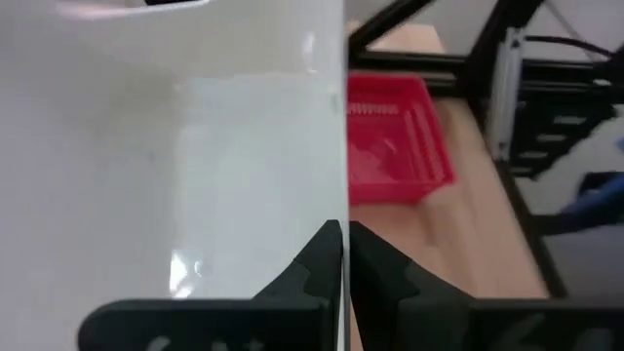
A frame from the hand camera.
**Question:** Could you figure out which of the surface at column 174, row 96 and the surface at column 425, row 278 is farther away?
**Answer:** The surface at column 174, row 96

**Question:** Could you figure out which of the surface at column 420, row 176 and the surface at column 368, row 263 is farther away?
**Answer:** The surface at column 420, row 176

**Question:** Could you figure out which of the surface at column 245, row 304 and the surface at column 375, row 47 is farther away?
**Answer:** The surface at column 375, row 47

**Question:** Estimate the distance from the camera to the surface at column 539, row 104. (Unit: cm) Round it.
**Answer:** 46 centimeters

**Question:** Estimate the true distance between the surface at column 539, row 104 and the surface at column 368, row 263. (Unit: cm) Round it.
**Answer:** 51 centimeters

